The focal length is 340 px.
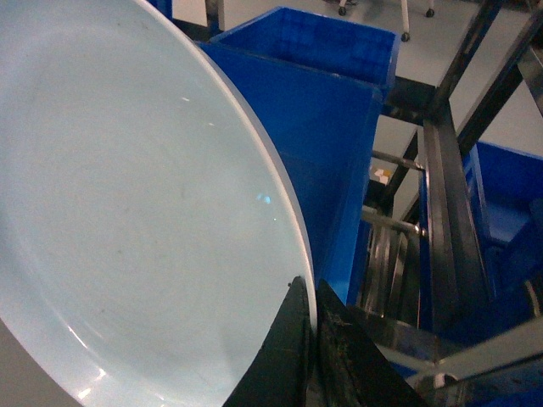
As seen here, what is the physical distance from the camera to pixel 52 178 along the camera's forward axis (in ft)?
0.445

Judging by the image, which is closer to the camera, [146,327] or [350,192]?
[146,327]

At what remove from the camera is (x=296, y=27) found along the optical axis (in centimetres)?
92.4

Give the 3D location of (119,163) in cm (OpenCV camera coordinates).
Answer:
(-5.5, -1.7, 11.9)

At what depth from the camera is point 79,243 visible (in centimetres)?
14.7

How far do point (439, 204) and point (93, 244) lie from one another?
2.032 ft

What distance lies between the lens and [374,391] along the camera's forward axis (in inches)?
2.44

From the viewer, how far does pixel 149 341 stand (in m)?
0.149

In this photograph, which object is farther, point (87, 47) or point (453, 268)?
point (453, 268)

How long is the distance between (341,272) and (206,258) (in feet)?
0.557

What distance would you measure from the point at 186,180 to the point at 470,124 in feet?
3.157

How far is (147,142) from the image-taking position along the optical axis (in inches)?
4.33

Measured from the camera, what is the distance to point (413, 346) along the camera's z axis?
418 millimetres

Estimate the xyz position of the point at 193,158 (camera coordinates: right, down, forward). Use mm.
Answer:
(-25, -16, 103)

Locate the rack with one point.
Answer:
[445, 195]

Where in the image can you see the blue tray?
(327, 144)

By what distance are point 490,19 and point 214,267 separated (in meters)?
0.934

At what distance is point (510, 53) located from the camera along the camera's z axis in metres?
0.695

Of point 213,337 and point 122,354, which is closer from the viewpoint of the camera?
point 213,337
